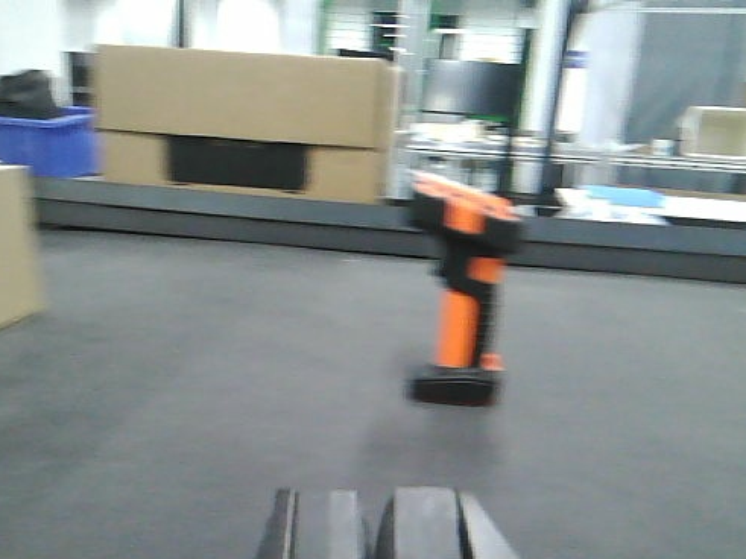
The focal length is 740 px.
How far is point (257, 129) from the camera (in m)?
1.204
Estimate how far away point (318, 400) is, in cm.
61.6
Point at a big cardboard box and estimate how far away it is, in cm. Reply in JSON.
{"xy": [318, 113], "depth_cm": 118.6}
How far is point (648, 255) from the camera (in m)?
1.132
